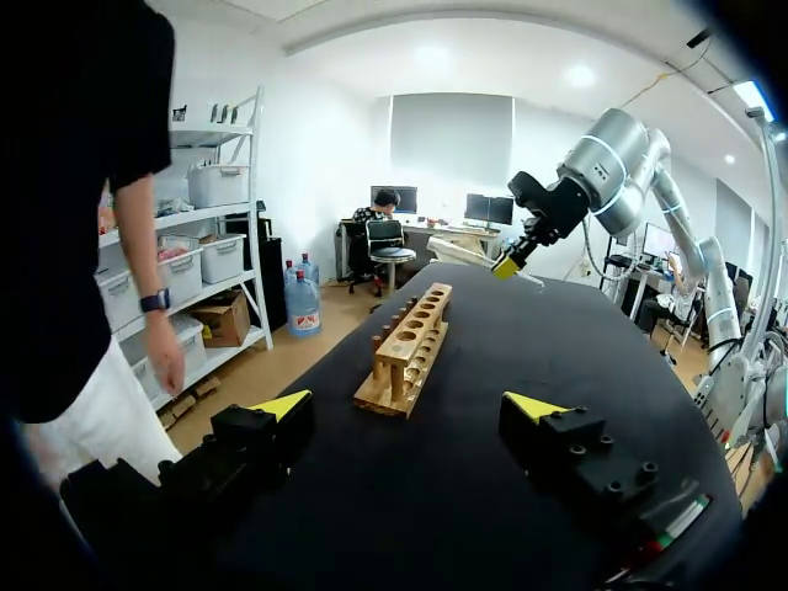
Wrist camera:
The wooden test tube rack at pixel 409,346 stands 0.085 metres high.
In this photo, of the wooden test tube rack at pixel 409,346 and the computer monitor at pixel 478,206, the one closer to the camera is the wooden test tube rack.
